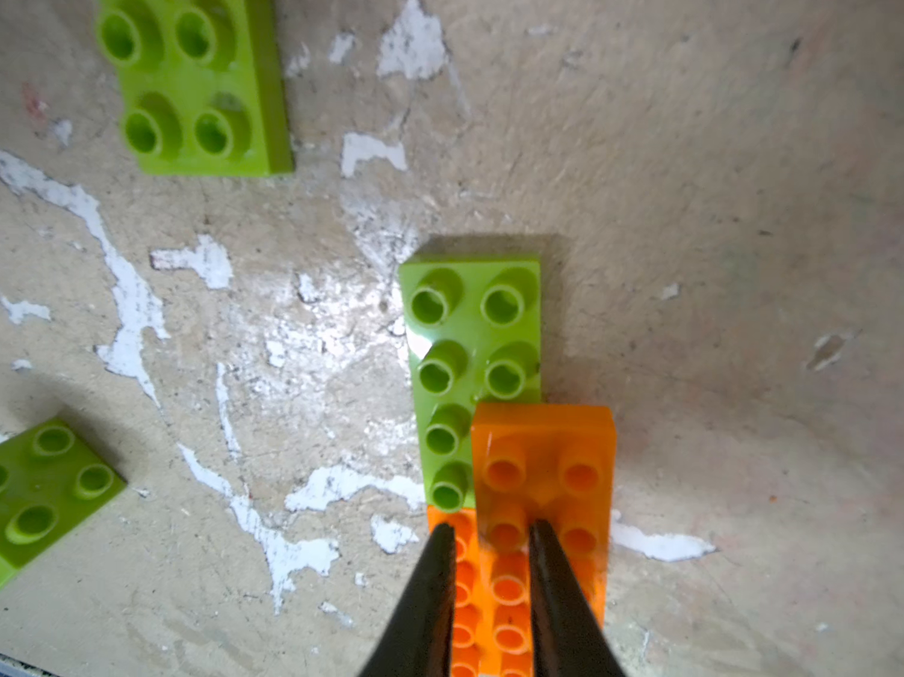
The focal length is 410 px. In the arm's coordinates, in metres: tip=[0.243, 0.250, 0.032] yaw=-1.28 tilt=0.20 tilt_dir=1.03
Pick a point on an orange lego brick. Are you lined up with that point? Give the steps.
Orange lego brick: pixel (540, 447)
Where the gripper would land: (491, 544)
Offset right in the picture: about 0.010 m
Offset up in the picture: about 0.024 m
Picture right, in the arm's axes = (cos(yaw), sin(yaw)) = (cos(-1.28), sin(-1.28)) = (0.287, -0.958)
Picture up, in the arm's axes = (-sin(yaw), cos(yaw)) = (0.958, 0.287)
Move = offset right * picture right + offset up * picture up = 0.010 * (0.287, -0.958) + 0.024 * (0.958, 0.287) = (0.026, -0.003) m
Goal = tip + move = (0.243, 0.250) + (0.026, -0.003) = (0.269, 0.247) m
Distance to move = sqrt(0.026^2 + (-0.003)^2) = 0.026 m
Lined up (within 0.02 m)? 0.026 >= 0.02, so no
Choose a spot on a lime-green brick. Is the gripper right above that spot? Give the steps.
Lime-green brick: pixel (187, 44)
Where the gripper would land: (491, 544)
Offset right in the picture: about -0.061 m
Offset up in the picture: about 0.100 m
Picture right, in the arm's axes = (cos(yaw), sin(yaw)) = (cos(-1.28), sin(-1.28)) = (0.287, -0.958)
Picture up, in the arm's axes = (-sin(yaw), cos(yaw)) = (0.958, 0.287)
Move = offset right * picture right + offset up * picture up = -0.061 * (0.287, -0.958) + 0.100 * (0.958, 0.287) = (0.078, 0.087) m
Goal = tip + move = (0.243, 0.250) + (0.078, 0.087) = (0.321, 0.337) m
Distance to move = sqrt(0.078^2 + 0.087^2) = 0.117 m
Lined up (within 0.02 m)? 0.117 >= 0.02, so no
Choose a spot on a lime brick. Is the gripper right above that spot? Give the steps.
Lime brick: pixel (468, 299)
Where the gripper would land: (491, 544)
Offset right in the picture: about -0.007 m
Offset up in the picture: about 0.053 m
Picture right, in the arm's axes = (cos(yaw), sin(yaw)) = (cos(-1.28), sin(-1.28)) = (0.287, -0.958)
Picture up, in the arm's axes = (-sin(yaw), cos(yaw)) = (0.958, 0.287)
Move = offset right * picture right + offset up * picture up = -0.007 * (0.287, -0.958) + 0.053 * (0.958, 0.287) = (0.049, 0.022) m
Goal = tip + move = (0.243, 0.250) + (0.049, 0.022) = (0.292, 0.272) m
Distance to move = sqrt(0.049^2 + 0.022^2) = 0.054 m
Lined up (within 0.02 m)? 0.054 >= 0.02, so no
